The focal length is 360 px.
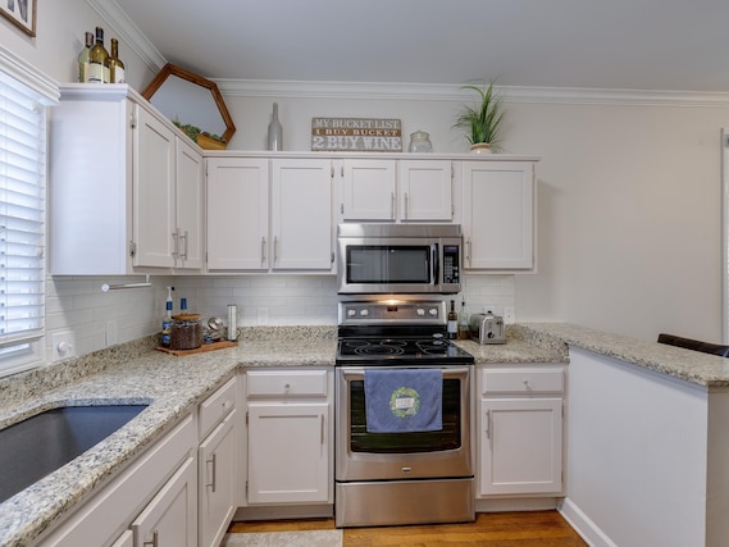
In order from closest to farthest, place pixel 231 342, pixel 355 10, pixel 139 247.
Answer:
pixel 139 247, pixel 355 10, pixel 231 342

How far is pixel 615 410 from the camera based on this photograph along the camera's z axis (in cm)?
174

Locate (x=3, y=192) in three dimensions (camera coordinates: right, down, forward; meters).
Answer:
(-1.28, -0.29, 1.30)

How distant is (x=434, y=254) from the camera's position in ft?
7.59

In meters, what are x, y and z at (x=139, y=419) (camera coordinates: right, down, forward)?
(-0.71, 0.46, 1.15)

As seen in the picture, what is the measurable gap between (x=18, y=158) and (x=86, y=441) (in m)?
1.05

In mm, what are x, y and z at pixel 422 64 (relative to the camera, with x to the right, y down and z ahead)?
(381, -1375, 2372)

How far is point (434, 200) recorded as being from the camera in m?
2.36

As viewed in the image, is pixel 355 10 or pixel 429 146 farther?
pixel 429 146

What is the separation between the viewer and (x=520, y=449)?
208cm

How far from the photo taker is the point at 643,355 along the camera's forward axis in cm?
157

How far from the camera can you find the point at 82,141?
1486 mm

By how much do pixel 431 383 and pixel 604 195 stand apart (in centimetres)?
202

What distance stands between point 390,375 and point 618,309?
1.95 meters

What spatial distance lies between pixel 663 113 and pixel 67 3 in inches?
148

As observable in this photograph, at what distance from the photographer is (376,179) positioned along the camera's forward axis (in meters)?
2.34

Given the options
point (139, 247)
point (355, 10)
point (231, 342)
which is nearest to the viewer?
point (139, 247)

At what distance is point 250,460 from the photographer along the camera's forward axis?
2007mm

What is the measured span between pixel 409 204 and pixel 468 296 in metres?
0.85

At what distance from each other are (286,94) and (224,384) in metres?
2.02

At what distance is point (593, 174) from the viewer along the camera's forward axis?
271 centimetres

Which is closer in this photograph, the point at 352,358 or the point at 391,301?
the point at 352,358

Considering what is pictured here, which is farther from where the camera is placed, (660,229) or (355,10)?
(660,229)
